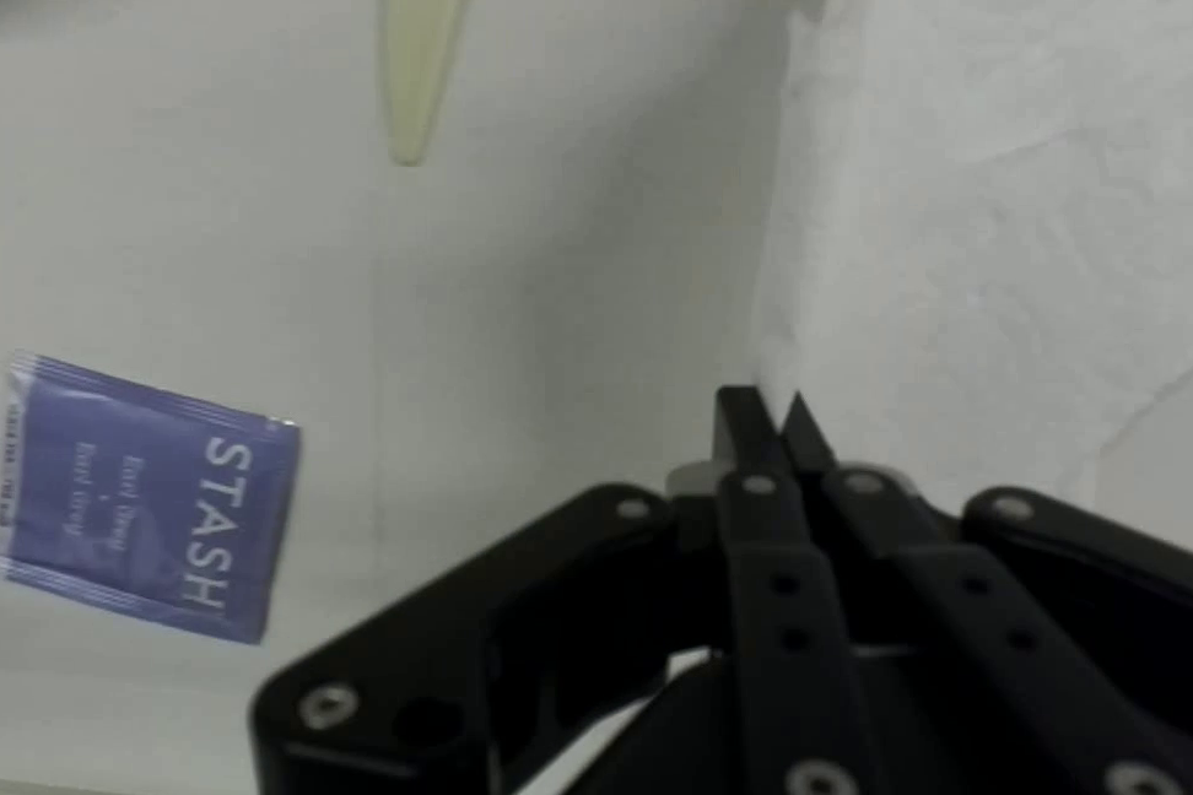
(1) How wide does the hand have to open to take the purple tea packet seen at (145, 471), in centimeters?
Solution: 8.1cm
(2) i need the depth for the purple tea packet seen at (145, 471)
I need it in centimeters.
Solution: 24.0cm
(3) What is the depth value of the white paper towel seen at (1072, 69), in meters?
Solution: 0.187m
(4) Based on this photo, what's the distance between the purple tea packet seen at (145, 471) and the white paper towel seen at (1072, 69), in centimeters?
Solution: 24.2cm
